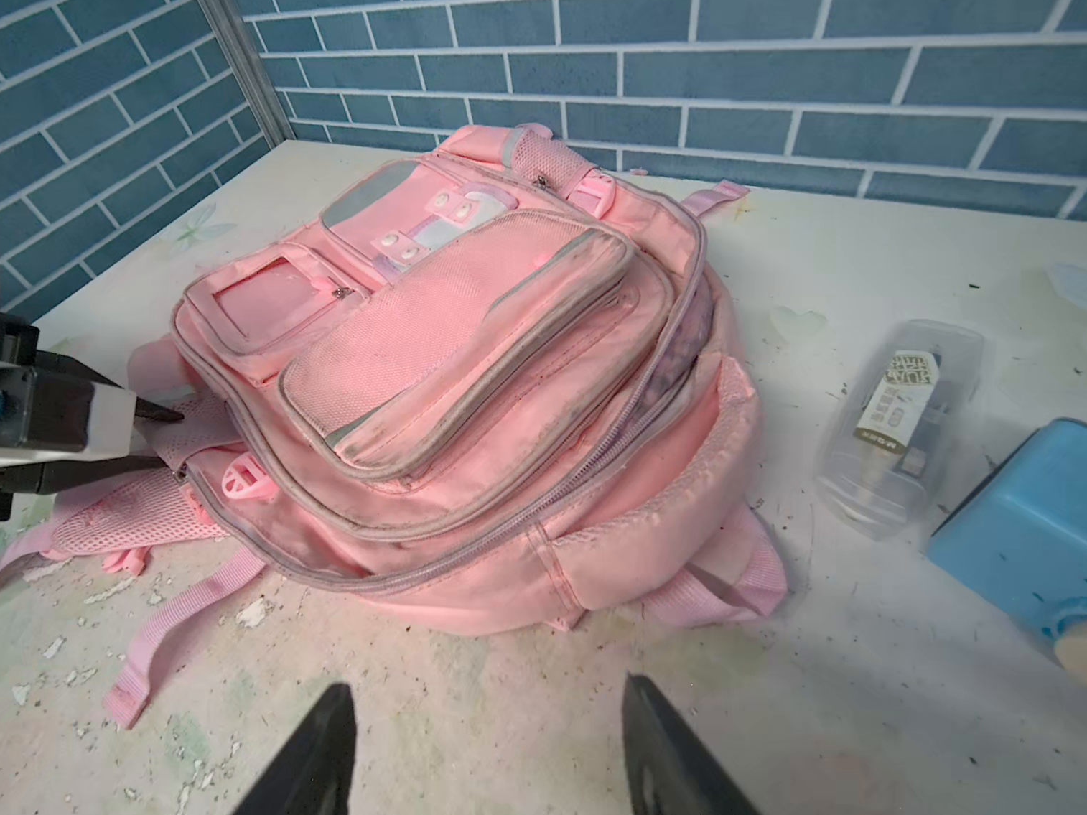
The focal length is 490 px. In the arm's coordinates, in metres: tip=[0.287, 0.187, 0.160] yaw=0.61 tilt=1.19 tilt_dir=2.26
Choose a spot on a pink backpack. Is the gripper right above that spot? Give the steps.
Pink backpack: at (462, 390)
Spot straight below the gripper: (548, 797)
Gap right in the picture: about -0.017 m
Gap up in the picture: about 0.140 m
Picture right, in the arm's axes = (cos(yaw), sin(yaw)) = (cos(0.61), sin(0.61)) = (0.820, 0.573)
Picture up, in the arm's axes = (-sin(yaw), cos(yaw)) = (-0.573, 0.820)
Move = gap right * picture right + gap up * picture up = -0.017 * (0.820, 0.573) + 0.140 * (-0.573, 0.820) = (-0.094, 0.105) m
Goal = tip + move = (0.287, 0.187) + (-0.094, 0.105) = (0.193, 0.292) m
Length of the move = sqrt((-0.094)^2 + 0.105^2) = 0.141 m
Lined up (within 0.02 m)? 0.141 >= 0.02, so no
